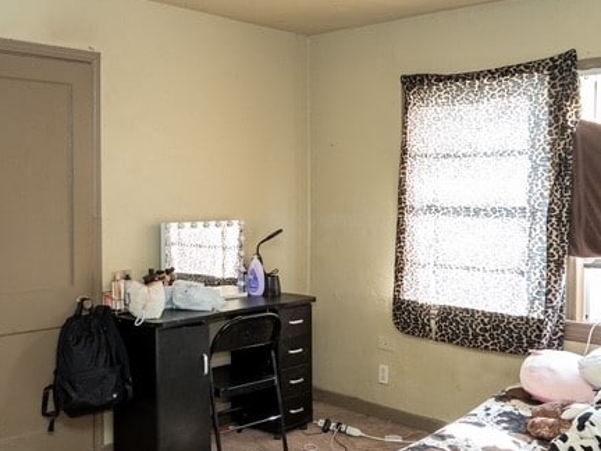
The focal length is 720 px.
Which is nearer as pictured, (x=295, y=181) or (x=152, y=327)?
(x=152, y=327)

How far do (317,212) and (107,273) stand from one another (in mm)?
1620

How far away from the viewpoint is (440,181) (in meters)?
4.12

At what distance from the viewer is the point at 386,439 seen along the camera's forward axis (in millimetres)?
4109

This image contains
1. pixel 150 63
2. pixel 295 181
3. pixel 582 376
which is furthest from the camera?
pixel 295 181

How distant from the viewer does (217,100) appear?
433 cm

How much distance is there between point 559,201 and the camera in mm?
3650

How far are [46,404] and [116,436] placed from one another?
1.40 ft

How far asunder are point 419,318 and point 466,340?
319 millimetres

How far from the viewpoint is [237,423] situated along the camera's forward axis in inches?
167

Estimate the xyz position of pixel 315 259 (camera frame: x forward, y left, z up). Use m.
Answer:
(4.89, -0.10, -0.23)

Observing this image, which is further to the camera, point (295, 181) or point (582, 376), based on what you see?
point (295, 181)

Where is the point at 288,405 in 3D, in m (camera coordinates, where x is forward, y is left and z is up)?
(4.15, 0.07, -1.04)

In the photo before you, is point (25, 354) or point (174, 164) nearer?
point (25, 354)

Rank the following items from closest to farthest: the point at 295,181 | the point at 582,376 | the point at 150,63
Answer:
the point at 582,376 < the point at 150,63 < the point at 295,181

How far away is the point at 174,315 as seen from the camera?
3610 mm

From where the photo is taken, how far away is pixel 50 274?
3515 millimetres

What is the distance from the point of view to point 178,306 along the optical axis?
377cm

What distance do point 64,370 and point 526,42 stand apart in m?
2.89

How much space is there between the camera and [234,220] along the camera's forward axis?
4387mm

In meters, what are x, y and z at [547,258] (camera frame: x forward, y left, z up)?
(3.71, -1.26, -0.17)

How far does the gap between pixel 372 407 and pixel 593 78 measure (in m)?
2.32

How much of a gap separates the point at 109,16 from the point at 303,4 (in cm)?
107
